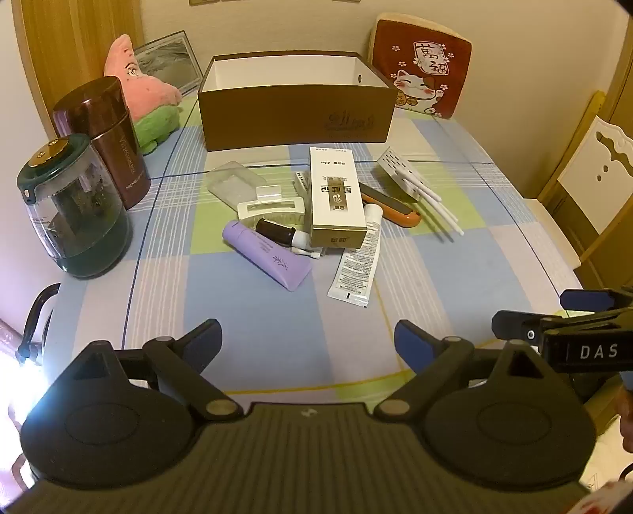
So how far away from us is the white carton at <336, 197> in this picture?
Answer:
Roughly 33.0 centimetres
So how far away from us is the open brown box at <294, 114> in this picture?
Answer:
Roughly 45.7 centimetres
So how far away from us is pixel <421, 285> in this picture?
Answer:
Roughly 33.6 centimetres
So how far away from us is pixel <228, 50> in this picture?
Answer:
Roughly 65.7 centimetres
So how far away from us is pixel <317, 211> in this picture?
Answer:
Roughly 31.7 centimetres
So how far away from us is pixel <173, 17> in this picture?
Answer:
Roughly 53.4 centimetres
